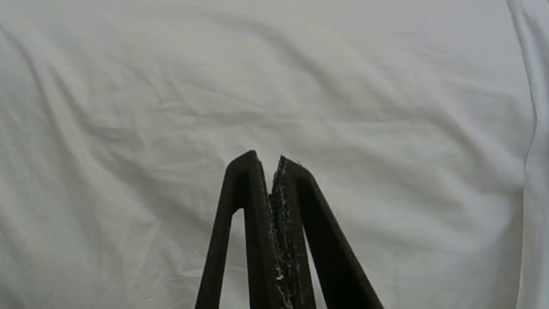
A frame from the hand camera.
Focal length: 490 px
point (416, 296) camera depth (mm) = 385
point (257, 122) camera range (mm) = 378
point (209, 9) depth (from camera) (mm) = 400
